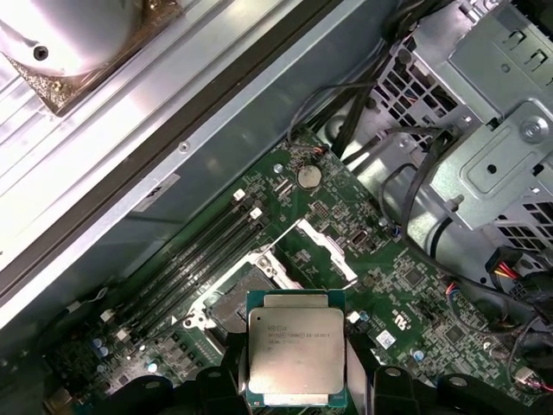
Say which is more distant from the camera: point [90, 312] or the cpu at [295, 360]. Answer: point [90, 312]
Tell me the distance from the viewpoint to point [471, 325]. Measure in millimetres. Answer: 286
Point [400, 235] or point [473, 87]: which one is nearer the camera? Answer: point [473, 87]
